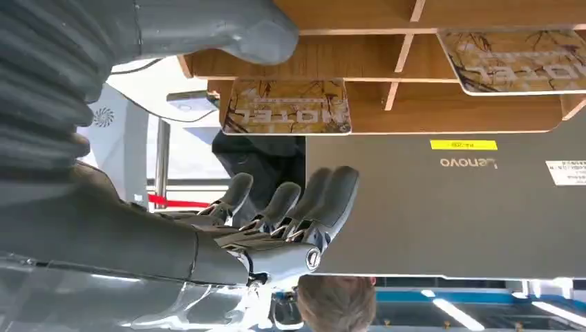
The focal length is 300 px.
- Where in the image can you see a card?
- (287, 107)
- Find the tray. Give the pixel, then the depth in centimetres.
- (338, 58), 15cm
